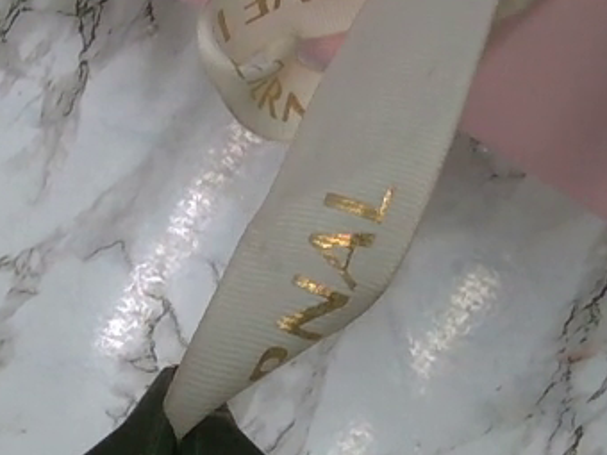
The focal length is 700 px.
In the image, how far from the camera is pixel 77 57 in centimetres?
25.0

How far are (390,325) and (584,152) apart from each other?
0.091 metres

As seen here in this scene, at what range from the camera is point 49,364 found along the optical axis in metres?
0.267

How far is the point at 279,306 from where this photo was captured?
10.7 centimetres

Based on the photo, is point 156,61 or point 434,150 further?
point 156,61

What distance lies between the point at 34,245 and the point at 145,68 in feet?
0.260

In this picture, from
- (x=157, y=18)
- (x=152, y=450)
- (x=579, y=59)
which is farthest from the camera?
(x=157, y=18)

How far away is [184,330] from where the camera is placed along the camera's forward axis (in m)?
0.263

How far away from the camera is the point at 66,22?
249 mm

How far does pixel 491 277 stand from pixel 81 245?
0.151 metres

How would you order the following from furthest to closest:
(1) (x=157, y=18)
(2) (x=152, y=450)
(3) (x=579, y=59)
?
(1) (x=157, y=18) > (3) (x=579, y=59) > (2) (x=152, y=450)

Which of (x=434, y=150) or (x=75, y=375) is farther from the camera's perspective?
(x=75, y=375)

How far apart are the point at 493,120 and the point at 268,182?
8.6 cm

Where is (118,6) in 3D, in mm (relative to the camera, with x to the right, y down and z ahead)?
(-65, -78, 248)

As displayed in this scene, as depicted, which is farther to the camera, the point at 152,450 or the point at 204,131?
the point at 204,131

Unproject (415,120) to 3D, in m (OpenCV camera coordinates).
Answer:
(0.017, -0.016, 0.113)

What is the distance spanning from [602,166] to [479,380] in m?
0.093

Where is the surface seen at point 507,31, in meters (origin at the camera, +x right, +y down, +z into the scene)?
(0.048, -0.046, 0.178)

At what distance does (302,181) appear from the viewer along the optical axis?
0.366 ft

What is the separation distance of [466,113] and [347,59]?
0.080 meters

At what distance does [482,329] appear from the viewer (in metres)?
0.259

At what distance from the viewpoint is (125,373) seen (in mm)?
266

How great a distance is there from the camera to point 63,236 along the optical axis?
10.21 inches
